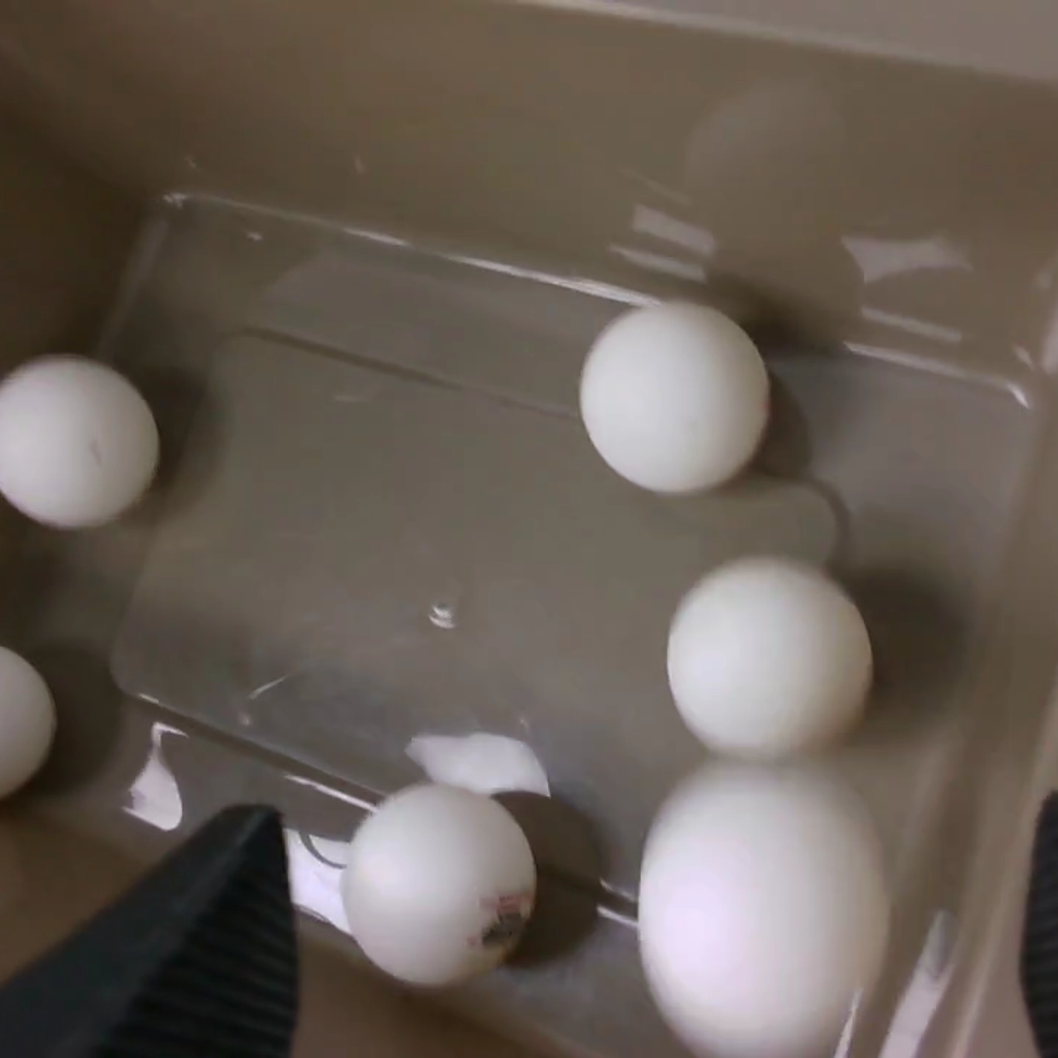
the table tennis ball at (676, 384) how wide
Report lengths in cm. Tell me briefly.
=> The table tennis ball at (676, 384) measures 4.0 centimeters across.
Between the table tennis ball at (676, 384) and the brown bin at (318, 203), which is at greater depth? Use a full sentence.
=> Of the table tennis ball at (676, 384) and the brown bin at (318, 203), the more distant from the viewpoint is the brown bin.
